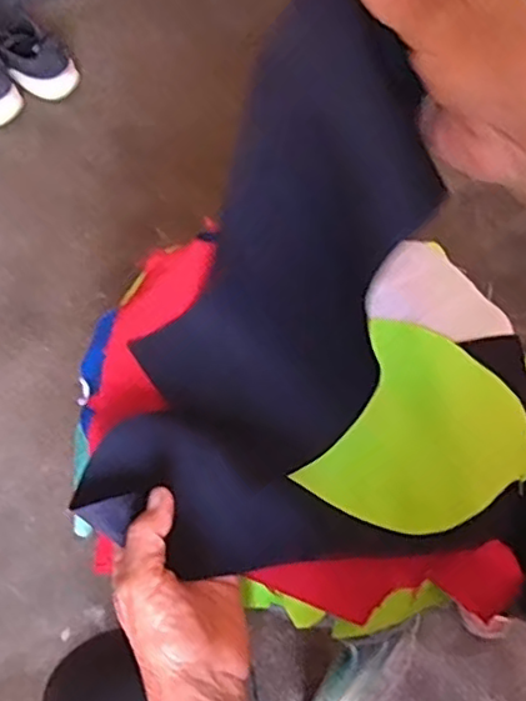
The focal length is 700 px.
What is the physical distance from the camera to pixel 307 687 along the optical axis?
2.582 ft

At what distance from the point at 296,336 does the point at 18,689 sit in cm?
57.9

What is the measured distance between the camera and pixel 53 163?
3.842ft

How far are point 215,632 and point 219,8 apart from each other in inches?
50.17

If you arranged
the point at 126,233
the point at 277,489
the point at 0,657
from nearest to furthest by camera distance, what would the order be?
the point at 277,489, the point at 0,657, the point at 126,233

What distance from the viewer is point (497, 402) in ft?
1.613

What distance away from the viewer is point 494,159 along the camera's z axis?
30.3cm

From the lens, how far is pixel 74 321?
3.289 ft

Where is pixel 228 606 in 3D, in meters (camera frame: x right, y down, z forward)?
(-0.020, 0.146, 0.389)

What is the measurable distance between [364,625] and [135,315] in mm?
267

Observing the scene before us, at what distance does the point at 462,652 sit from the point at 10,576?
0.544m

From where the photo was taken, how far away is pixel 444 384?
0.487 meters

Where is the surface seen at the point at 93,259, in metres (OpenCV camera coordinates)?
(-0.259, -0.139, 1.065)

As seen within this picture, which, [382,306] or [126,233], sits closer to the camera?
[382,306]

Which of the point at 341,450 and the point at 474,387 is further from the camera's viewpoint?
the point at 474,387

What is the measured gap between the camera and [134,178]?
3.774 feet

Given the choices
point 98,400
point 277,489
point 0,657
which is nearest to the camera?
point 277,489

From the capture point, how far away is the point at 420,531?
0.429m

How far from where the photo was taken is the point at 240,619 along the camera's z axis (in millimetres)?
387

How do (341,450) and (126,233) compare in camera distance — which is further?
(126,233)

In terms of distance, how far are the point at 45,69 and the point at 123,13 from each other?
0.881 ft

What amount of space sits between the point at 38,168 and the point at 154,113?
22.2cm

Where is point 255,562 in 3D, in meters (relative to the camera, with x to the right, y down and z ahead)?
(-0.005, 0.129, 0.416)
